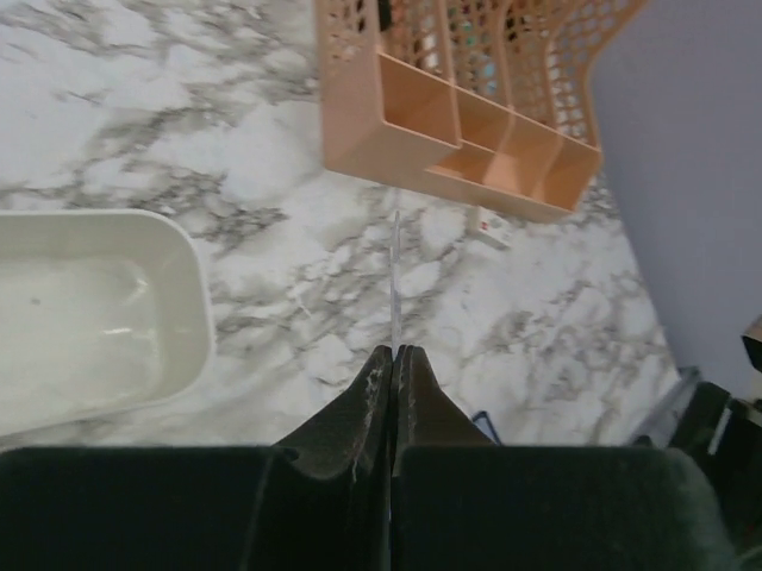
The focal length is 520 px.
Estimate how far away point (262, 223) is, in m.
0.401
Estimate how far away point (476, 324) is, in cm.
53.1
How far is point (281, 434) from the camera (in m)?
0.373
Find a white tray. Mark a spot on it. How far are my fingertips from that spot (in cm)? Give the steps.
Where the fingertips would meet: pixel (399, 357), depth ≈ 14.9 cm
White tray: pixel (64, 330), depth ≈ 30.2 cm
Ahead = object depth - fingertip depth = 30.2 - 14.9 = 15.3 cm
Right of the fingertips ≈ -20.6 cm
Down from the fingertips ≈ 0.4 cm
Total distance = √(ahead² + right² + down²) = √(15.3² + (-20.6)² + 0.4²) = 25.7 cm
